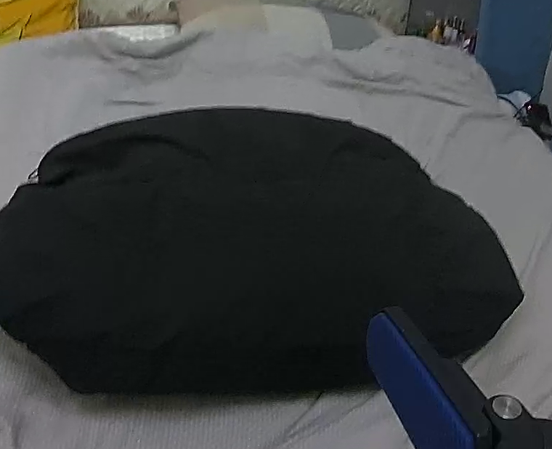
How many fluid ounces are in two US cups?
There are 16 US fluid ounces in two US cups.
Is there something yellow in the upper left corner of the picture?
Yes, there is something yellow in the upper left corner.
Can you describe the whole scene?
A large black cloth item is laid out on a light grey or white bed cover. Part of a blue and black gripper reaches in from the lower right corner. Behind the bed cover there is something yellow at the upper left, and some small items and a blue surface at the upper right.
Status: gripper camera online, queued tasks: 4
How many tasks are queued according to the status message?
4 tasks
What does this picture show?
A black fabric item lies on a bed with a pale cover, with a blue and black gripper finger at the lower right.
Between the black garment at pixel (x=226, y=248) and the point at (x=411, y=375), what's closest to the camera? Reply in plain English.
the point at (x=411, y=375)
